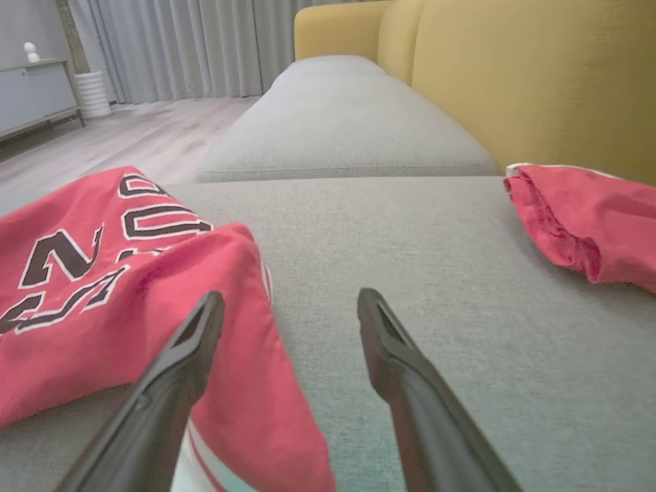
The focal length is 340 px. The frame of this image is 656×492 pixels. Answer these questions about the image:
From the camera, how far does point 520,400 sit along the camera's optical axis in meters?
0.17

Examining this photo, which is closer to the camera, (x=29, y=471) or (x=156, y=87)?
(x=29, y=471)

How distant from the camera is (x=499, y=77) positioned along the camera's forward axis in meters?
0.70

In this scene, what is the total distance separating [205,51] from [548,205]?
12.466 feet

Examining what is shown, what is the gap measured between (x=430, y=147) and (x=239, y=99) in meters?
3.12

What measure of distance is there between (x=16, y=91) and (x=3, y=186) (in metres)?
0.87

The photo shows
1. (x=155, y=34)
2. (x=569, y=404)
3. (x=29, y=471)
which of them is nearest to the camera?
(x=29, y=471)

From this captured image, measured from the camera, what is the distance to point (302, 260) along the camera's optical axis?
25.5 centimetres

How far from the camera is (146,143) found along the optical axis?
204.2 centimetres

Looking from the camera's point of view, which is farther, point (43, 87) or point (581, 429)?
point (43, 87)

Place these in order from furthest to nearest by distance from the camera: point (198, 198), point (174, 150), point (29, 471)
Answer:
point (174, 150)
point (198, 198)
point (29, 471)

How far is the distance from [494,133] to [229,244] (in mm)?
686

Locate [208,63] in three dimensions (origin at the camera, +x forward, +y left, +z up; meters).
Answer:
(3.318, 1.176, 1.803)

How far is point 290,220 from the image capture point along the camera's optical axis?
310mm

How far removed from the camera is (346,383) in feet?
0.56

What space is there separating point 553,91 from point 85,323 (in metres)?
0.65

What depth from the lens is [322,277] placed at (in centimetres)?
24.0

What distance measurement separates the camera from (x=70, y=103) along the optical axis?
7.945 ft

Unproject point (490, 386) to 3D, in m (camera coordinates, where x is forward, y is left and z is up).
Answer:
(0.176, -0.082, -0.072)

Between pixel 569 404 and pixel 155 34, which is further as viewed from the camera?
pixel 155 34

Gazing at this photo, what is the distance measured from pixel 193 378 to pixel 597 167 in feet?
2.14

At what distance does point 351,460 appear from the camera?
0.14 meters

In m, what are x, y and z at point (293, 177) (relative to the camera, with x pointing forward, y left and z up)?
(0.597, 0.061, 0.120)
